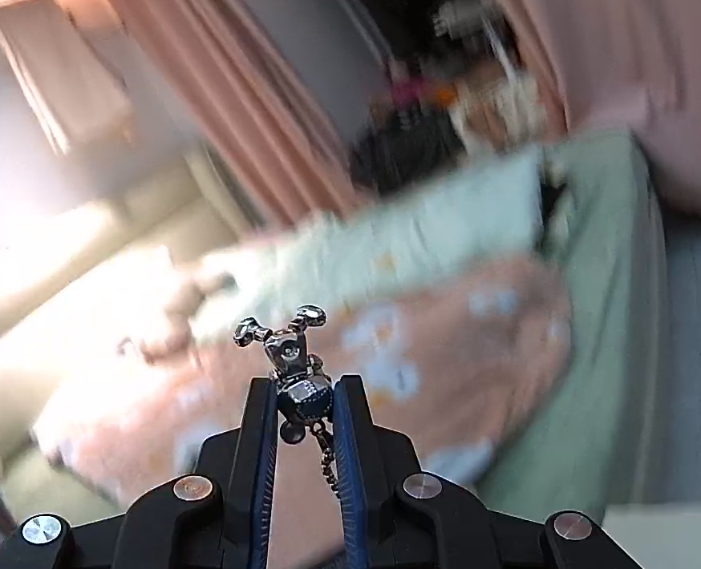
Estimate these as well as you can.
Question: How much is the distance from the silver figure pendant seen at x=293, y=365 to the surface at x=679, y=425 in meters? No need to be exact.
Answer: Around 1.0 m, point to point.

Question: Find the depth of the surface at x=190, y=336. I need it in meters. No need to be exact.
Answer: Approximately 1.4 m.

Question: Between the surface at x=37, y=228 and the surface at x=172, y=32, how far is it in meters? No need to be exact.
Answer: Around 1.1 m.

